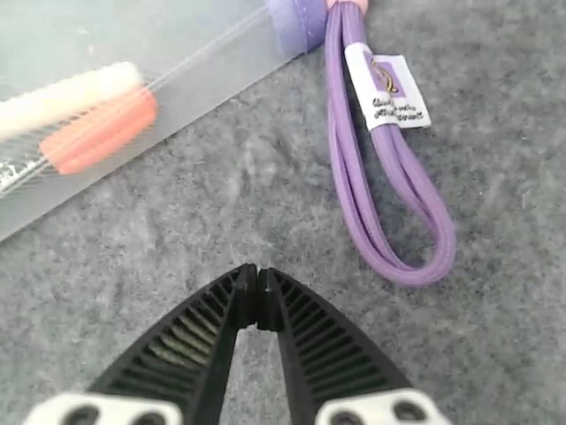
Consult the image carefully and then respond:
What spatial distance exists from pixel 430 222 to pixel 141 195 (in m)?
0.13

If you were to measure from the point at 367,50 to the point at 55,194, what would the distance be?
152 mm

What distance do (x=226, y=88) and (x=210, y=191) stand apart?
0.166 ft

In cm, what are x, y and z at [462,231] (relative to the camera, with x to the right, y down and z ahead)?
(7.4, 0.8, 17.2)

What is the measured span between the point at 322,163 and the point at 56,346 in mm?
140

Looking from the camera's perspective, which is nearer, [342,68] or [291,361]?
[291,361]

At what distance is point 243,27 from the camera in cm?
18.0

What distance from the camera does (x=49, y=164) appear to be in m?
0.17

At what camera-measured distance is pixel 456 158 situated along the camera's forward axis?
0.18m

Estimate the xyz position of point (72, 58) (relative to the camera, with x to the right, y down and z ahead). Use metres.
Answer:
(-0.100, -0.070, 0.183)

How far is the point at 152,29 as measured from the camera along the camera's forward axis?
0.18 m

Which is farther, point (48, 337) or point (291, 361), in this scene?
point (48, 337)

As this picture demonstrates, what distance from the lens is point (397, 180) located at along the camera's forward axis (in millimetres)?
162

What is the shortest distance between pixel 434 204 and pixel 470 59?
0.08 m

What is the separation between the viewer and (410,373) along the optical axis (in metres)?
0.16

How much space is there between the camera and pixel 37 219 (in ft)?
0.59

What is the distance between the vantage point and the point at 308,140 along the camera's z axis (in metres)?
0.18

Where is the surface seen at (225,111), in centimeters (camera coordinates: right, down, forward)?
(-3.2, -4.9, 19.0)

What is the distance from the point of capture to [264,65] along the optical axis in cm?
19.2

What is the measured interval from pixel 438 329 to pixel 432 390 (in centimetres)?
2.4
